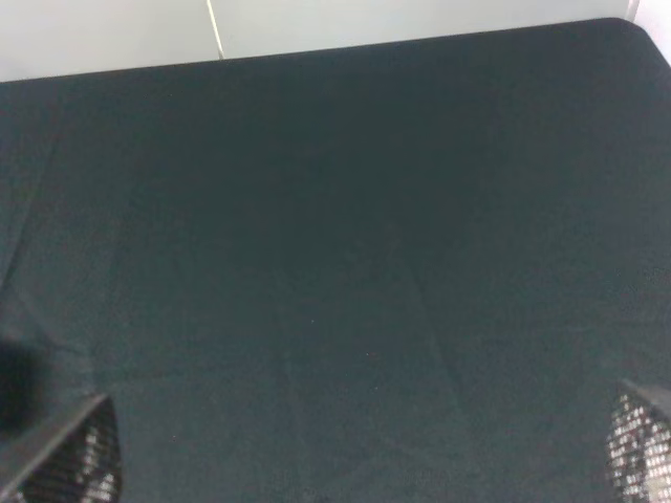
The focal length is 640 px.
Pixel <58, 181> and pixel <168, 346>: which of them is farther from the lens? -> Pixel <58, 181>
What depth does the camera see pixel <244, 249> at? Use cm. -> 49 cm
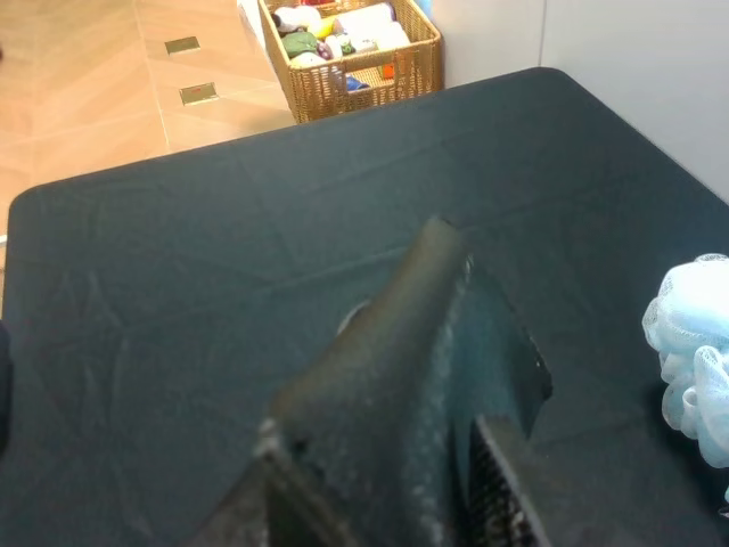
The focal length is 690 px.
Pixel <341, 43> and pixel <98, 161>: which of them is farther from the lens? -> Pixel <98, 161>
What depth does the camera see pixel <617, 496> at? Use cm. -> 41 cm
